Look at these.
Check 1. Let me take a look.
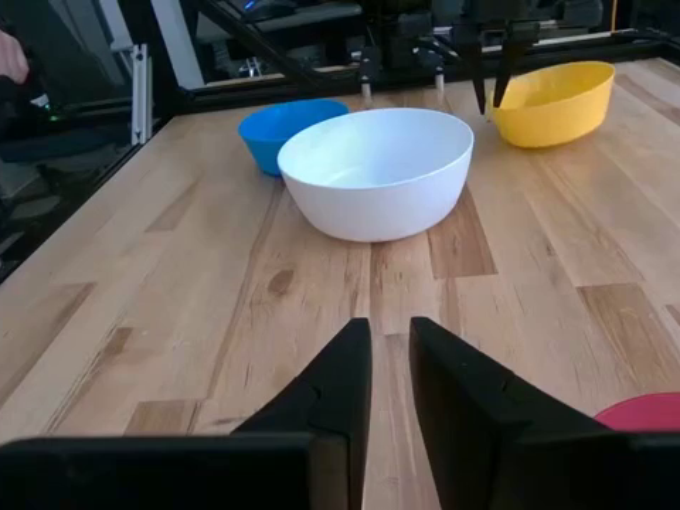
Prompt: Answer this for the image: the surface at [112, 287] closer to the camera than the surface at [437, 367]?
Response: No

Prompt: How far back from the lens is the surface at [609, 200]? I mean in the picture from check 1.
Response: 0.361 metres

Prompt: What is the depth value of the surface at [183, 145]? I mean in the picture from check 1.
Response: 0.613 metres

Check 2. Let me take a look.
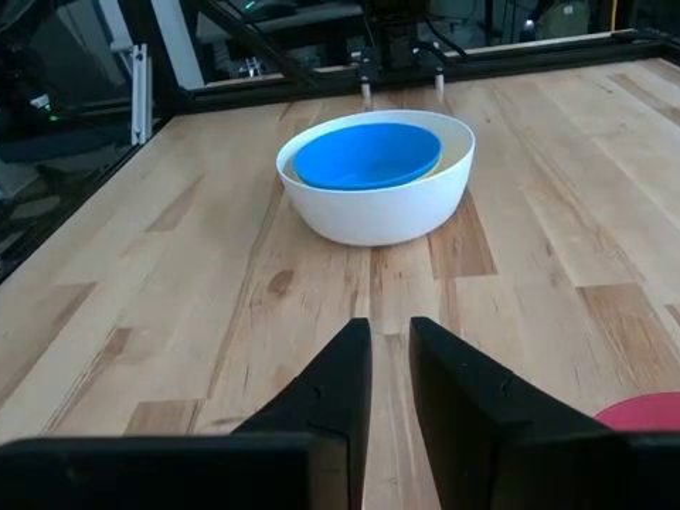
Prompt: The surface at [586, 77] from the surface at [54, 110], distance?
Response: 0.831 metres

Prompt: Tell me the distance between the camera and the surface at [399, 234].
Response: 0.340 metres

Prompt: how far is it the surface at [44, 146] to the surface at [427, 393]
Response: 0.878 metres

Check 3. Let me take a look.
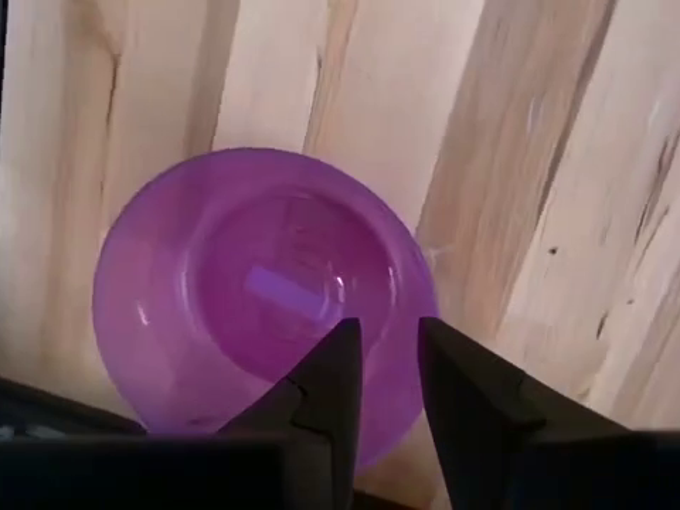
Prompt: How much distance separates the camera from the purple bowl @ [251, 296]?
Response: 0.202 metres

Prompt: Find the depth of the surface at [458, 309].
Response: 0.190 metres

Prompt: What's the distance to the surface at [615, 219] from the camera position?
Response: 0.173 metres

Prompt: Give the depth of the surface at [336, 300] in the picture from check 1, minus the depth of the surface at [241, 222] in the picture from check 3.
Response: 0.116 metres

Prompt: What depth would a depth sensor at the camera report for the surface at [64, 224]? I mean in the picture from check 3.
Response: 0.211 metres

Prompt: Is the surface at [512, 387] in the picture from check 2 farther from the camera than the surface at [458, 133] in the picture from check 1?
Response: No

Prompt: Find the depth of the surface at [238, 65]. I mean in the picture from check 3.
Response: 0.184 metres

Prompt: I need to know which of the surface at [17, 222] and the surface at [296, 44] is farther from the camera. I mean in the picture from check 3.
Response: The surface at [17, 222]

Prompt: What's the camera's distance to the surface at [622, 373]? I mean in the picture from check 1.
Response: 0.233 metres

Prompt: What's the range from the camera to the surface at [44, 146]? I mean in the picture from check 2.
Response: 0.771 metres

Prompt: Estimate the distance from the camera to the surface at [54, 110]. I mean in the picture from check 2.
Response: 0.779 metres

